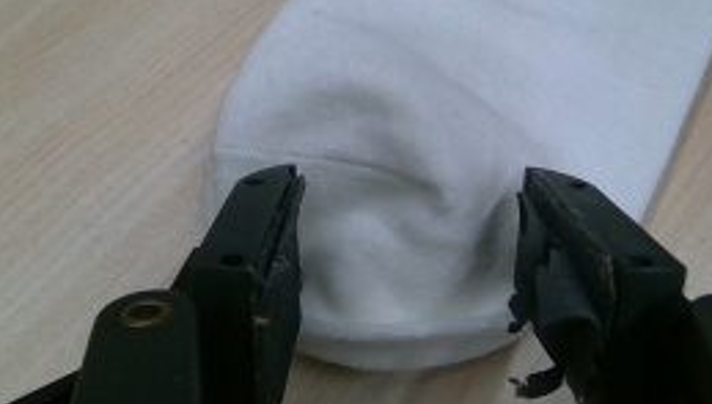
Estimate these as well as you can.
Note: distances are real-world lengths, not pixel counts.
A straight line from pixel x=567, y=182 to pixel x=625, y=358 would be 2.9 cm long.
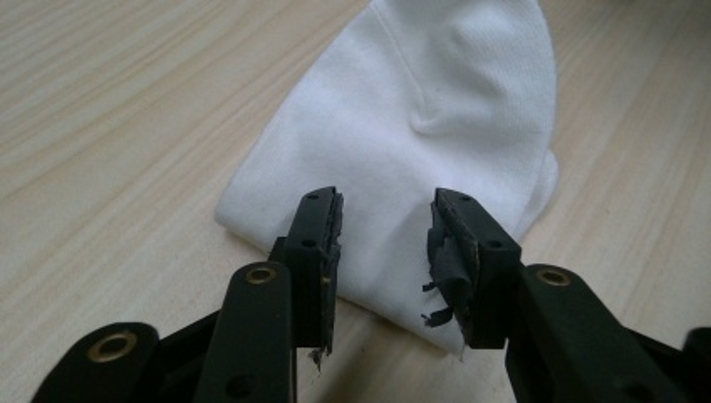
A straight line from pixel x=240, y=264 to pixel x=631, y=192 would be 13.7 cm long.
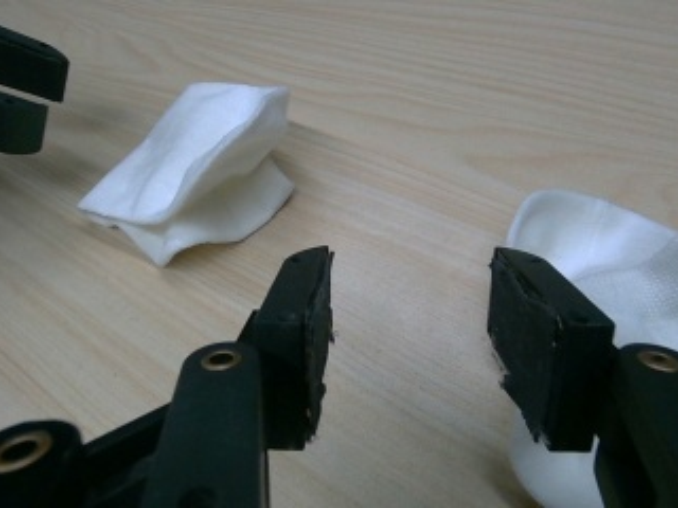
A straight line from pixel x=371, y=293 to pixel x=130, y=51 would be 25.1 cm long.
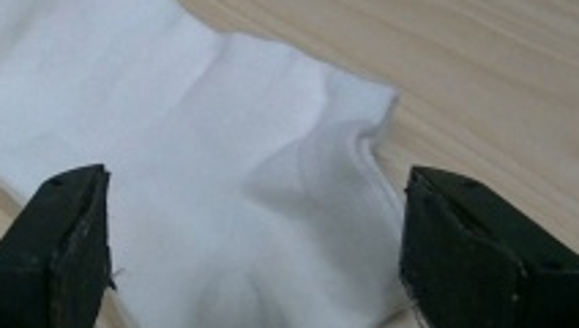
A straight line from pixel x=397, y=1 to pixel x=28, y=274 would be 17.5 cm long.
